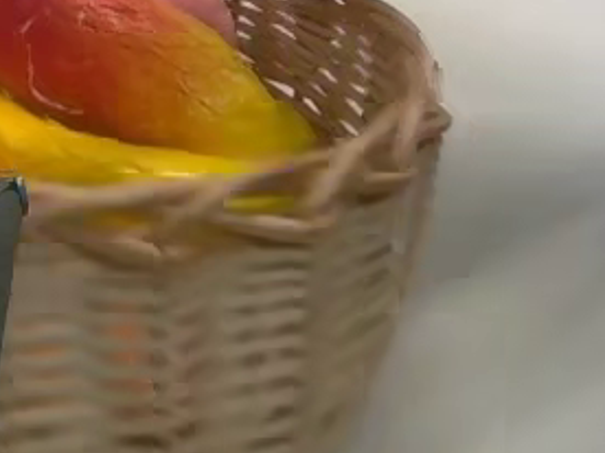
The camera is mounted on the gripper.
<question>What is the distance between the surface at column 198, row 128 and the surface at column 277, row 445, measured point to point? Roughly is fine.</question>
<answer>around 9 centimeters</answer>
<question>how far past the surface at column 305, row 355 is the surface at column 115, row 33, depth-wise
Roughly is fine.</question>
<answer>around 4 centimeters</answer>
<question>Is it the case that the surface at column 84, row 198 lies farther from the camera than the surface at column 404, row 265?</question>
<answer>no</answer>
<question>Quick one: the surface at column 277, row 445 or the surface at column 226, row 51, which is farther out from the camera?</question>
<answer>the surface at column 226, row 51</answer>
